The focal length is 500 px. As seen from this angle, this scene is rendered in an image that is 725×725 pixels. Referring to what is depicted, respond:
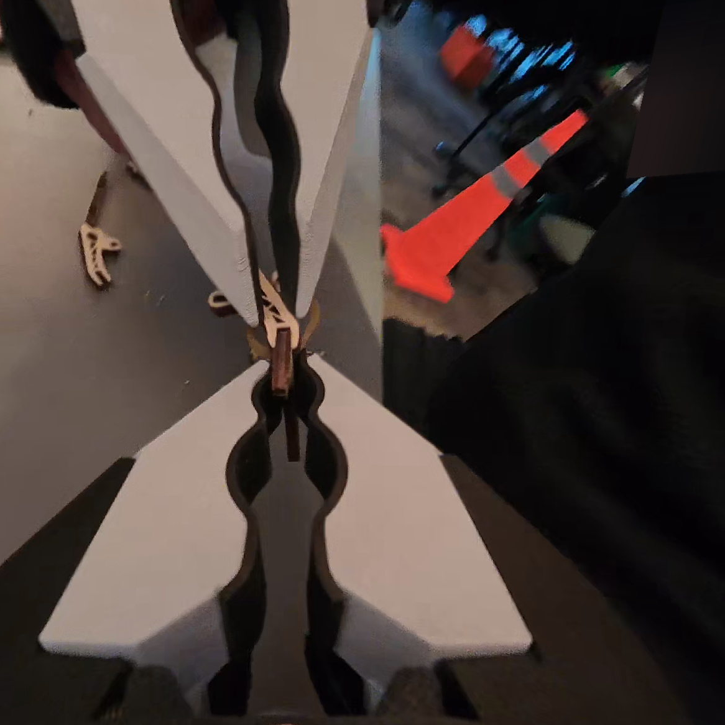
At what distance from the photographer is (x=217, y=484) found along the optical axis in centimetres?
8.4

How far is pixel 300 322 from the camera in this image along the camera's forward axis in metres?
0.140

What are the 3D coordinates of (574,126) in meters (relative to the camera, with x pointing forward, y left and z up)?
(1.766, -0.631, 0.714)

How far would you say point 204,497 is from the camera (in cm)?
8.0

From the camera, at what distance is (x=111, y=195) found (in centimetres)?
24.4

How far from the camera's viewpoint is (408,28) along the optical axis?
438.2cm

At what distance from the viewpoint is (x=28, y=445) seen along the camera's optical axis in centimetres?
15.2

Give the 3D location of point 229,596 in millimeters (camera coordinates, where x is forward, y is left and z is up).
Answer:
(64, 19, -33)

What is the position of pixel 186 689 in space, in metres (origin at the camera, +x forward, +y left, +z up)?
(0.064, 0.025, -0.047)

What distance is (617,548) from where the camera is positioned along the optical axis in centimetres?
19.3

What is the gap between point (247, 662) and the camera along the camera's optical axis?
0.524ft

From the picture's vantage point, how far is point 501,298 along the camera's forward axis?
104.44 inches
